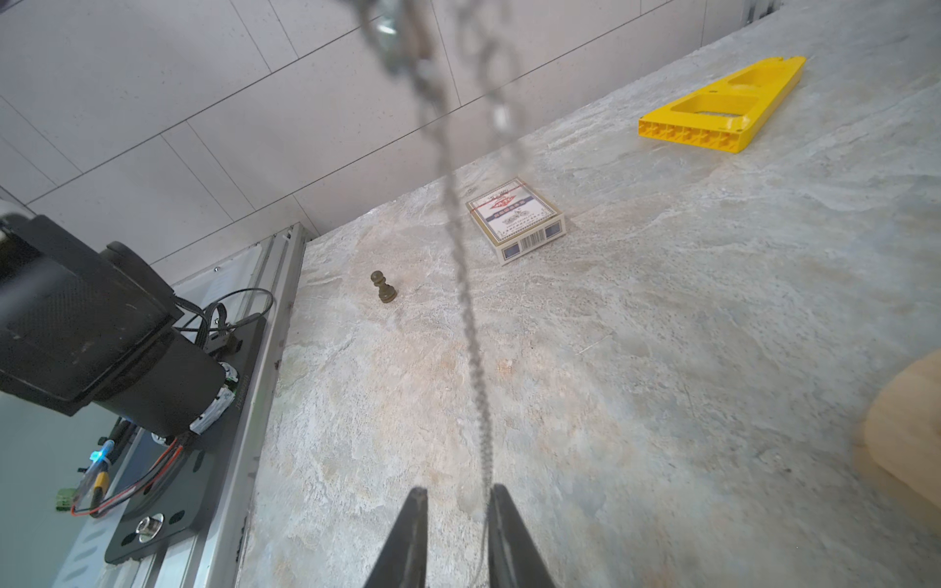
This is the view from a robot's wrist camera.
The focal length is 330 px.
Question: Determine the axial distance between the fingertips and the small dark chess pawn. (in inches)
Answer: 8.6 in.

Question: How far ahead of your fingertips is the card box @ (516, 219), counting only the way the gripper faces? (in inches)
Answer: 9.1 in.

Question: Is the target, the card box, left or right of where the fingers are?
Answer: Right.

Question: Please check if the fingers are aligned to the small dark chess pawn within 2 in. (Y/N)
Answer: N.

Question: Which way in the onboard image, up or down, gets the tool pointing at the card box?
Answer: Up.

